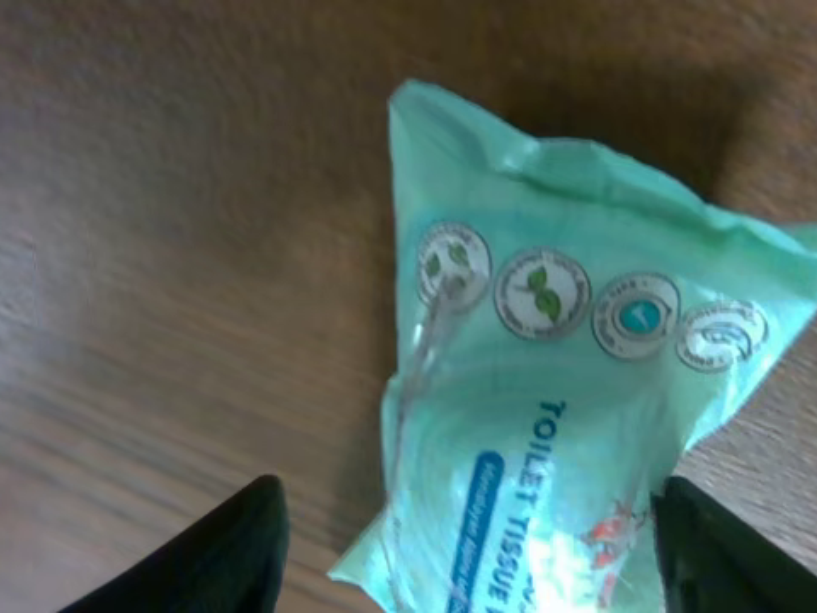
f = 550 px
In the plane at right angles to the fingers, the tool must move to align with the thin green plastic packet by 22 millimetres to the right and 37 millimetres up.
